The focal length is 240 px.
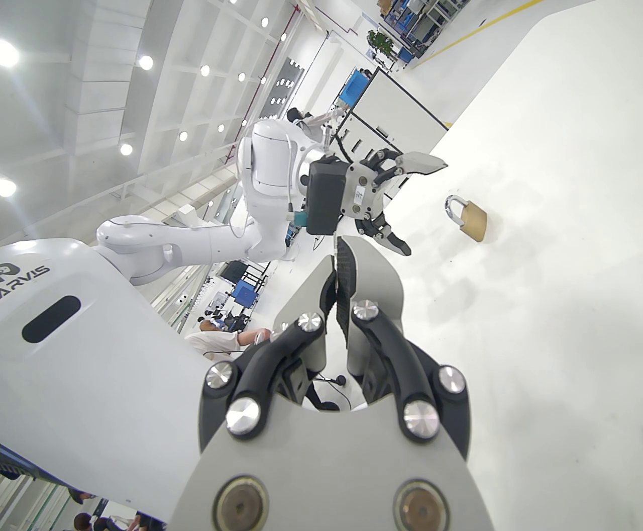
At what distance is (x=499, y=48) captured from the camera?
7.617ft

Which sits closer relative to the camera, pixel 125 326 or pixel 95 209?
pixel 125 326

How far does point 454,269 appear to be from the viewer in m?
0.312

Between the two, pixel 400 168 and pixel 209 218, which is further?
pixel 209 218

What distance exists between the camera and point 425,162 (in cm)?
27.6

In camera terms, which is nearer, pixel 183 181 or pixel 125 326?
pixel 125 326

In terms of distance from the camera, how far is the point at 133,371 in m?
0.290

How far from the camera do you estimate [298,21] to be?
201.62 inches

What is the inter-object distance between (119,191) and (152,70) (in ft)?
7.315

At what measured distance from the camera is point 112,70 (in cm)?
284.7

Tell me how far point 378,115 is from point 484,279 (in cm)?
227.8

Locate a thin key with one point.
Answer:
(334,246)

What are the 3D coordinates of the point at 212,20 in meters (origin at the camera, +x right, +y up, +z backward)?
(-1.986, 3.984, -3.723)

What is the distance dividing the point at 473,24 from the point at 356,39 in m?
2.687

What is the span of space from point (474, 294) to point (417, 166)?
159 mm

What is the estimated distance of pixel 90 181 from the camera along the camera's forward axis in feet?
11.708

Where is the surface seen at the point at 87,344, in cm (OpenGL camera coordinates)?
(-29.8, -11.0, -26.7)

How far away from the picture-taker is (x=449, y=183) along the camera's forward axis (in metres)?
0.430
